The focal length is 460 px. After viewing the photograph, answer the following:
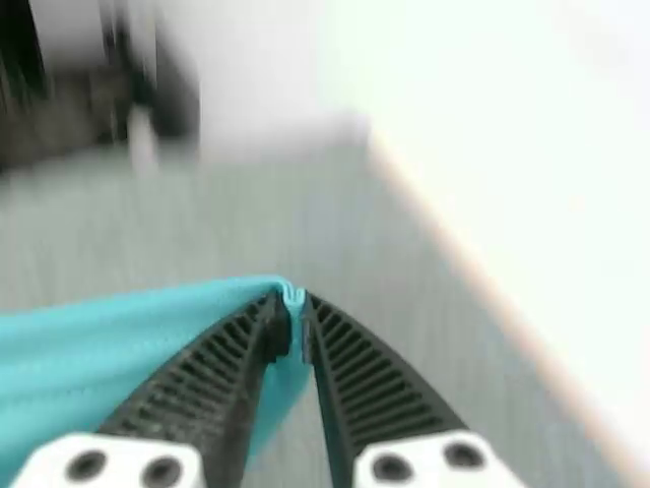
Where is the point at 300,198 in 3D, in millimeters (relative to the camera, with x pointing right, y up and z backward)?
(-22, 44, -529)

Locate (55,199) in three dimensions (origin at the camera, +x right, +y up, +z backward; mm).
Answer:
(-267, 38, -469)

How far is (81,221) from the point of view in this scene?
45.8 cm

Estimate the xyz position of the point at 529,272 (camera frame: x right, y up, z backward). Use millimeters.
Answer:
(197, -33, -433)

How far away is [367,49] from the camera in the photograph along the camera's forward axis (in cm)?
51.6

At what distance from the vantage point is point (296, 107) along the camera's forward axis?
0.678m

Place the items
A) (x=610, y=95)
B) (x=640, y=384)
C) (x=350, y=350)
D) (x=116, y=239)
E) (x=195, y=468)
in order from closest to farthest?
(x=195, y=468)
(x=350, y=350)
(x=610, y=95)
(x=640, y=384)
(x=116, y=239)

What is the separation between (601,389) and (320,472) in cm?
25.7

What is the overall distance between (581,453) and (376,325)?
0.665ft

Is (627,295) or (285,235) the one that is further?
(285,235)

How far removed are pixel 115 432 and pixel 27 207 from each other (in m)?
0.457

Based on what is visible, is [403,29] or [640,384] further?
[403,29]

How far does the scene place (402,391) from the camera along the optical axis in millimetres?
92

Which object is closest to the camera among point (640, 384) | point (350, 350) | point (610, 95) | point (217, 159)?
point (350, 350)

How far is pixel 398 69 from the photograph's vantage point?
1.593 feet

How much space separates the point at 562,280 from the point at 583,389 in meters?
0.107

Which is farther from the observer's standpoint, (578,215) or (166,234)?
(166,234)

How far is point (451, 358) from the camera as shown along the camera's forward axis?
17.03 inches

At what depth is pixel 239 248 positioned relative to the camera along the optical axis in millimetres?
470

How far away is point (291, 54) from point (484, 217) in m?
0.364

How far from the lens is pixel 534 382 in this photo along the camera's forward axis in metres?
0.431

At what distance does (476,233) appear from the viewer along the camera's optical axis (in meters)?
0.471

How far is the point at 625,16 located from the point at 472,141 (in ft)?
0.522
